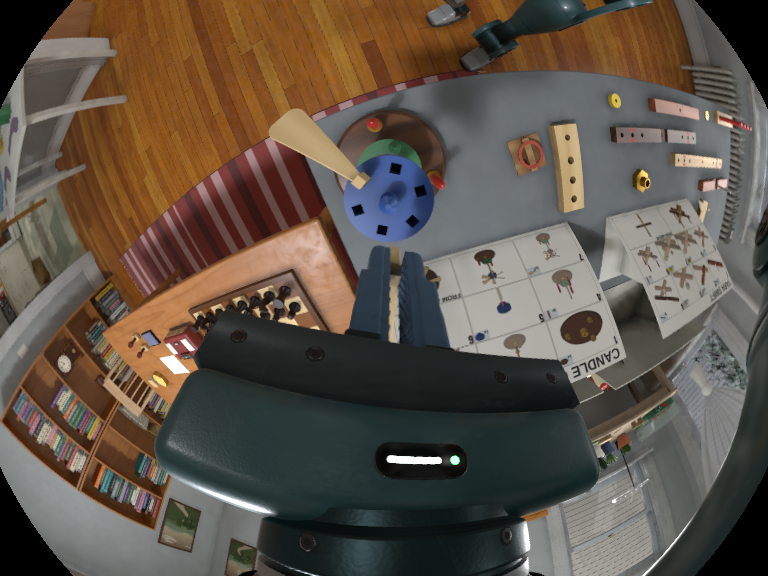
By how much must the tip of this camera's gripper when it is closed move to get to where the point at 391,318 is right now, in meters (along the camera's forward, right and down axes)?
(0.011, -0.001, 0.034)

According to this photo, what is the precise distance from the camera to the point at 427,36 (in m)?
0.707

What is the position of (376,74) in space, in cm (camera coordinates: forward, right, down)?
(82.7, -3.2, -91.6)

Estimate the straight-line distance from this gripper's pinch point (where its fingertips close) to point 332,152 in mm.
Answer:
93

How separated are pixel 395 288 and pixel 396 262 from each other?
1.6 centimetres

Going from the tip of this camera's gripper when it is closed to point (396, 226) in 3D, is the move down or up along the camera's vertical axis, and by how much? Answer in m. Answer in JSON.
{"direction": "up", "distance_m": 0.036}

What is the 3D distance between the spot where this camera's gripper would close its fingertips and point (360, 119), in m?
0.318

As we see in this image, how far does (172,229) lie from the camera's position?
1.223 metres

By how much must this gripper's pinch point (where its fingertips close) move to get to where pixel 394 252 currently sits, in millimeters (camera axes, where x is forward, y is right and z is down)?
(12, 1, -8)

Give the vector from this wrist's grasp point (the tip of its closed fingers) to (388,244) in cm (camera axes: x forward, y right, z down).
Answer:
(33.6, 0.3, -6.9)

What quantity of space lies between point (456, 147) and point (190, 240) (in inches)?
63.71

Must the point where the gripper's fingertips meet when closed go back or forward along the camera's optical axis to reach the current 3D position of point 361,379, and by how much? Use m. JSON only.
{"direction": "back", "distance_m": 0.096}

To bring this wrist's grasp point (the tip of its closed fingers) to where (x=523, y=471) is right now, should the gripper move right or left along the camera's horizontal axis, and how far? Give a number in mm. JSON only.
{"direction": "right", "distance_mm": 24}

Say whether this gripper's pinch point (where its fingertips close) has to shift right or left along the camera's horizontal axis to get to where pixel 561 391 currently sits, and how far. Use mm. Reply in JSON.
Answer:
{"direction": "right", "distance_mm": 49}

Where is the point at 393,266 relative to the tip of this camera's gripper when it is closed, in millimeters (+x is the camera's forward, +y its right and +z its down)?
(-3, -1, 2)

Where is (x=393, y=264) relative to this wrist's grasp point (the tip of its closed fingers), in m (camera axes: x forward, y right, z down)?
(-0.002, 0.000, 0.001)

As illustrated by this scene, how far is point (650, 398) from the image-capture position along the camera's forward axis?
3.427ft

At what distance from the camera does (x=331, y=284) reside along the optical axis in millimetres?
544

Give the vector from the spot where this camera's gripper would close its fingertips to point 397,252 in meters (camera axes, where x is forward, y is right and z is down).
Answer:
(0.013, 0.003, -0.008)
